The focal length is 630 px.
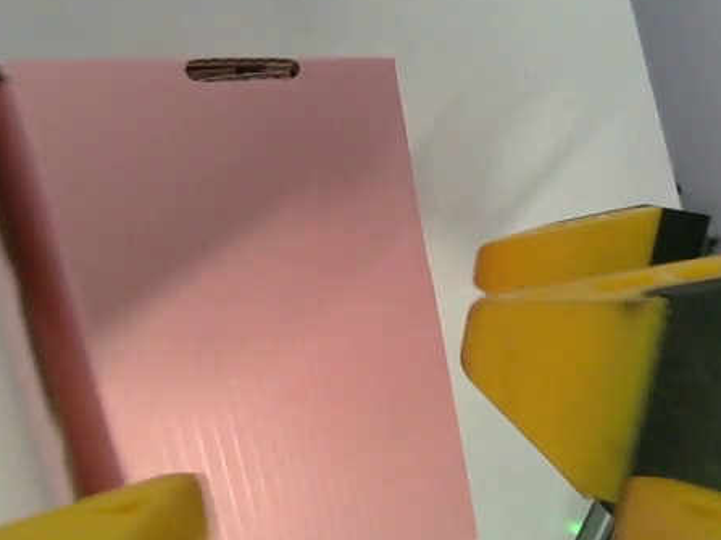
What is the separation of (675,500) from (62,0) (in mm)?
177

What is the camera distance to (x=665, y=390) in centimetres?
9.7

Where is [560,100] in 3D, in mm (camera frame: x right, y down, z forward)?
(115, -97, 356)

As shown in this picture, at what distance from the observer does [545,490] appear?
326 mm

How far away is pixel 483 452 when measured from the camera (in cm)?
28.5

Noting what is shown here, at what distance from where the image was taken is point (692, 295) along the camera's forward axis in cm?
9.5

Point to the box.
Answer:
[229, 305]

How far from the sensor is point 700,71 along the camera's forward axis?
1.512 ft

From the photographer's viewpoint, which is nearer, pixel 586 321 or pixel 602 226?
pixel 586 321

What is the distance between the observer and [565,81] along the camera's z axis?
0.362 m

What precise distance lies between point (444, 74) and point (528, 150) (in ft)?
0.243

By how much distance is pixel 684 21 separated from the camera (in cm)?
44.9

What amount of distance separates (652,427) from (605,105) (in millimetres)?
349

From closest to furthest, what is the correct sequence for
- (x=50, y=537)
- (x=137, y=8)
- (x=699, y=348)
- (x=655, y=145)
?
(x=50, y=537) < (x=699, y=348) < (x=137, y=8) < (x=655, y=145)

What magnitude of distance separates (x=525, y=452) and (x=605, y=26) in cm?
28.1

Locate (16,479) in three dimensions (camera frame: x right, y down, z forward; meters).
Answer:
(-0.081, 0.049, 0.155)

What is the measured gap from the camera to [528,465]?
315mm

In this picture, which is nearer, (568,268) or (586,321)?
(586,321)
